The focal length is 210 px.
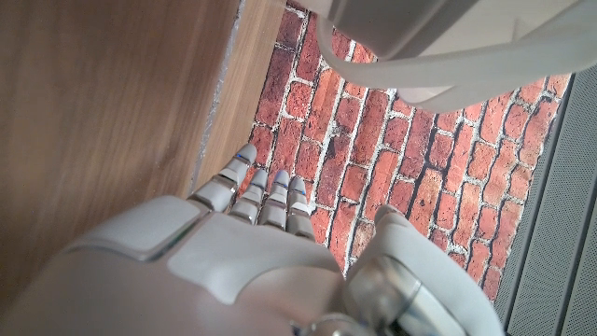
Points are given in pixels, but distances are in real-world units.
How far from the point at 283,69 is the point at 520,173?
73.9 cm

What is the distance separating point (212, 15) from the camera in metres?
0.20

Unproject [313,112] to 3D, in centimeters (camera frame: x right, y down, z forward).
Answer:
(3.2, -15.5, 55.5)

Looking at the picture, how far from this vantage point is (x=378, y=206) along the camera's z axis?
1.922ft

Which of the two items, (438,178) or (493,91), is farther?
(438,178)

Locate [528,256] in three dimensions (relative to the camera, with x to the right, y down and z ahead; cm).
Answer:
(124.9, 41.1, 115.2)

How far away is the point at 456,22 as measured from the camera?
9.2 centimetres

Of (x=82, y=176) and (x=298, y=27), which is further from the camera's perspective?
(x=298, y=27)

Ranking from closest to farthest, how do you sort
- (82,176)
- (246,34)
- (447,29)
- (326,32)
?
(447,29) < (82,176) < (326,32) < (246,34)

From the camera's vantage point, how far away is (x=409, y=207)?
0.59m

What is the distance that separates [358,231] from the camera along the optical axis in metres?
0.59

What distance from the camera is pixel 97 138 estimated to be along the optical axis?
0.390ft

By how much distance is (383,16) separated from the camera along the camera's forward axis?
0.376 feet

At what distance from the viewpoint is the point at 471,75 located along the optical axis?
86 mm

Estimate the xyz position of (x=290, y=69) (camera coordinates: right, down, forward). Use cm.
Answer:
(-3.0, -25.4, 54.2)

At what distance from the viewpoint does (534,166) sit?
0.62 metres

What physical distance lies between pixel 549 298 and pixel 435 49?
1.67 meters

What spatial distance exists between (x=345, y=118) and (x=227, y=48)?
375 millimetres

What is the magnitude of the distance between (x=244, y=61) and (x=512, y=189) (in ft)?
2.60

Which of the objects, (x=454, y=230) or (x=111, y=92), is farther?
(x=454, y=230)

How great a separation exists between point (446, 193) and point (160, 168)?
67.4 cm

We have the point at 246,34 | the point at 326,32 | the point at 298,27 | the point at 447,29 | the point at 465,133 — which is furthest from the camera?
the point at 465,133
